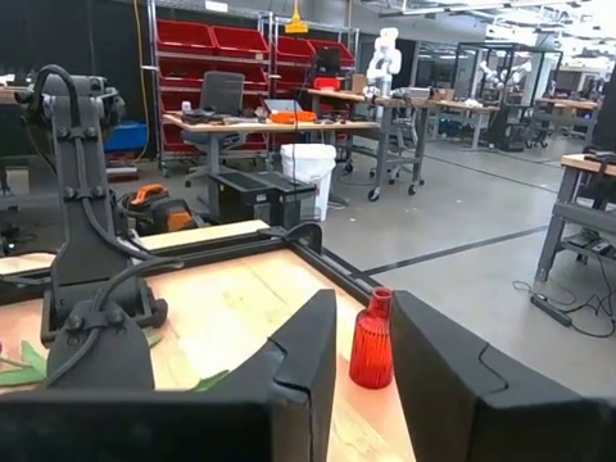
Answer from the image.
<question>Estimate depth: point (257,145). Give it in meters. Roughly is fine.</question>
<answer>4.29 meters.</answer>
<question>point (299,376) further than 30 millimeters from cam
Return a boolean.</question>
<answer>True</answer>
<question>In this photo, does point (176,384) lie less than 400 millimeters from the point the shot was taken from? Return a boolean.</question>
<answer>False</answer>
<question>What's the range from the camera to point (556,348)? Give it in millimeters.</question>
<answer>2020 millimeters.</answer>
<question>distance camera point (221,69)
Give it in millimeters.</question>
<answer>4562 millimeters.</answer>
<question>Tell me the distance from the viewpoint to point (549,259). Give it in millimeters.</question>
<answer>2617 millimeters.</answer>
